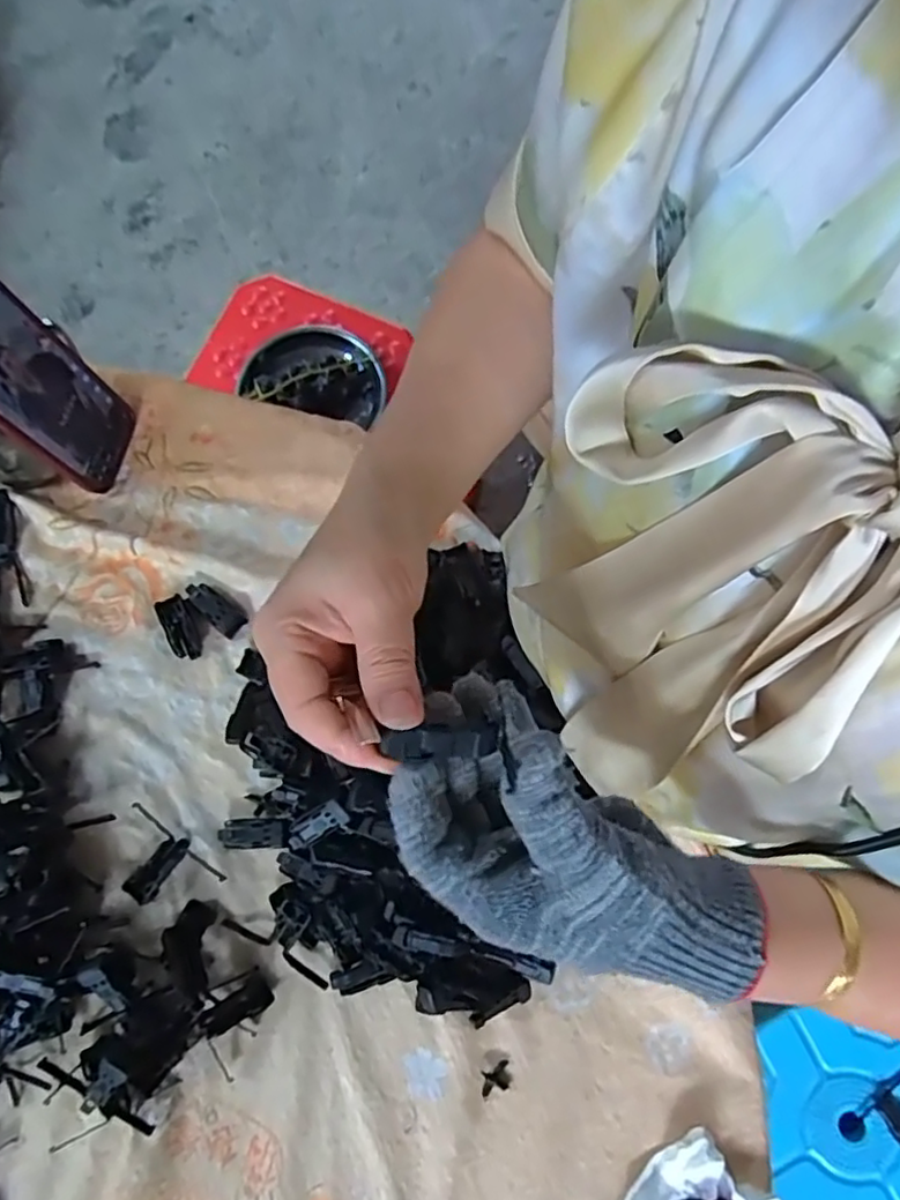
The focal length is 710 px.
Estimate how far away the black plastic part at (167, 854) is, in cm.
48.3
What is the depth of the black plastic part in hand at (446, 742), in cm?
25.3
